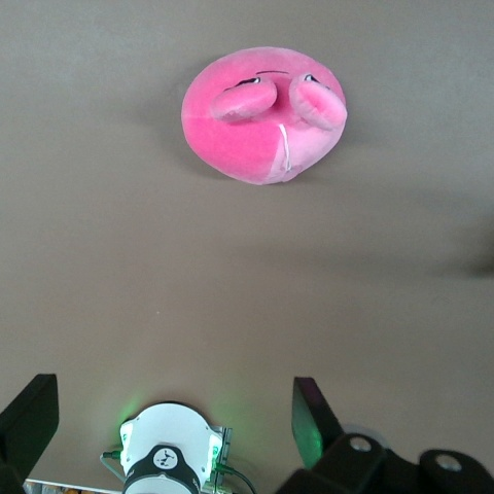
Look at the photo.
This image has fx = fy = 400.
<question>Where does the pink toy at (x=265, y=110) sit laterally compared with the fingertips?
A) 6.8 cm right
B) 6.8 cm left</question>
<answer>A)</answer>
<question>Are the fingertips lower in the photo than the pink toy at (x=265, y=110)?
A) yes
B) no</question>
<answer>A)</answer>
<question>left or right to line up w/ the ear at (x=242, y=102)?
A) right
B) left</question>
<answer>A)</answer>
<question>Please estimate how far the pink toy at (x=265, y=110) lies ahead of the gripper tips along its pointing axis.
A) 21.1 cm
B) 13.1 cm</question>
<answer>A)</answer>
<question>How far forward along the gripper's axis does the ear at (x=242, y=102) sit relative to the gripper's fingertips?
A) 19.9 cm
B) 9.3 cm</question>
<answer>A)</answer>
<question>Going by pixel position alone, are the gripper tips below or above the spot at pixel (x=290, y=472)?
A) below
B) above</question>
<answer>B)</answer>
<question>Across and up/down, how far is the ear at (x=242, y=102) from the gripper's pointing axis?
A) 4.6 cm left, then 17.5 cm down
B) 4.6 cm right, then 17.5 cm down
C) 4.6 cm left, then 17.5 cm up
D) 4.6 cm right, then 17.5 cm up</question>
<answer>D)</answer>
